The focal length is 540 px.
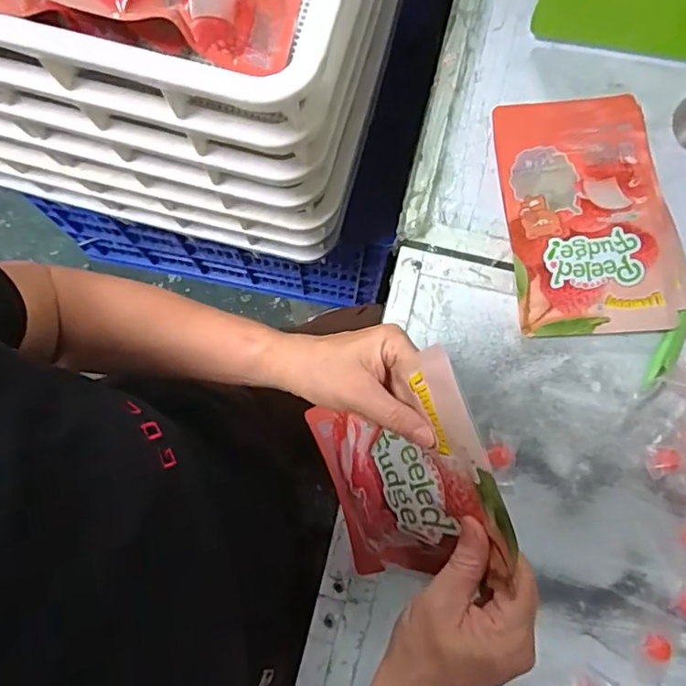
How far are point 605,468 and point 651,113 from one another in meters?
0.40

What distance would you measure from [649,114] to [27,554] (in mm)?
704

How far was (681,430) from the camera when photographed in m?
0.55

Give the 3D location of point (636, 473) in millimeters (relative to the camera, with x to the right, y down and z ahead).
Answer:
(288, 128, 539)

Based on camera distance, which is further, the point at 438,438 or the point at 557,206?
the point at 557,206

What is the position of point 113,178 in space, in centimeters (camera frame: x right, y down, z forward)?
(-27.4, -19.6, 64.6)

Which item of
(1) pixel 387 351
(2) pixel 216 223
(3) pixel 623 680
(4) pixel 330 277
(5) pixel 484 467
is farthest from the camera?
(4) pixel 330 277

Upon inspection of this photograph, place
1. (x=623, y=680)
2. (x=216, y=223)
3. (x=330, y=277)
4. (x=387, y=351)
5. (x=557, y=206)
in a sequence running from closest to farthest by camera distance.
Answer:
(x=387, y=351)
(x=623, y=680)
(x=557, y=206)
(x=216, y=223)
(x=330, y=277)

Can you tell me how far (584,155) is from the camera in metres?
0.59

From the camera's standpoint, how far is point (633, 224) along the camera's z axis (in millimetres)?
570

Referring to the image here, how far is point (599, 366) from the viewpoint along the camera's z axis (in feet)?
1.83

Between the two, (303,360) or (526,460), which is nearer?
(303,360)

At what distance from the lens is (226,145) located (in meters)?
0.52

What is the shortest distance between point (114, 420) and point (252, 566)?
0.35m

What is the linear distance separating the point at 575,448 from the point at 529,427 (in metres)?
0.05

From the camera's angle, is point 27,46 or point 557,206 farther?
point 557,206

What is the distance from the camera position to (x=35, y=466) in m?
0.25

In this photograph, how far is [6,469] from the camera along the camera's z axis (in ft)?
0.80

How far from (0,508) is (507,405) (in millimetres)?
445

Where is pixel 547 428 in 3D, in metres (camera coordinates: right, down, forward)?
(0.203, 0.085, 0.544)

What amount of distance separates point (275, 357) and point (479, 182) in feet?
1.11

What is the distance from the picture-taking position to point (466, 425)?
1.115ft

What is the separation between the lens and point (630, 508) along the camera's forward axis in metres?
0.53
